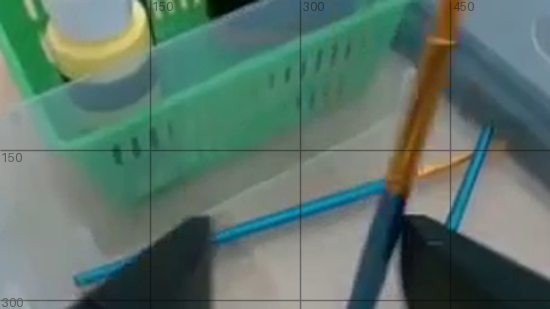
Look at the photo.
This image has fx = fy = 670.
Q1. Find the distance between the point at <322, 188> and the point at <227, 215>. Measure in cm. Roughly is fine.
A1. Approximately 4 centimetres.

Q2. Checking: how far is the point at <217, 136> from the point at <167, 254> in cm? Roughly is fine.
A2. Approximately 16 centimetres.

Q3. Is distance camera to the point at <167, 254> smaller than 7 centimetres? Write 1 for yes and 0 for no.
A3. 0

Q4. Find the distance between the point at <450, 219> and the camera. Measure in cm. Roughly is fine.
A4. Approximately 25 centimetres.

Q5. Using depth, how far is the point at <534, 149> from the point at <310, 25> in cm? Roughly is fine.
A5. Approximately 10 centimetres.

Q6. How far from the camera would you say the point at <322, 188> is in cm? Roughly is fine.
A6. Approximately 26 centimetres.

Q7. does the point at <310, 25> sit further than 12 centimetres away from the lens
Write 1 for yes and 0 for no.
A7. 1

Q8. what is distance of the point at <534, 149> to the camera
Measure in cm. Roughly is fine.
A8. Approximately 26 centimetres.

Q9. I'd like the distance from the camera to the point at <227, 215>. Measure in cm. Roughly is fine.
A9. Approximately 25 centimetres.

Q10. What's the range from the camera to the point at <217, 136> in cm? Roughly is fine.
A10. Approximately 25 centimetres.

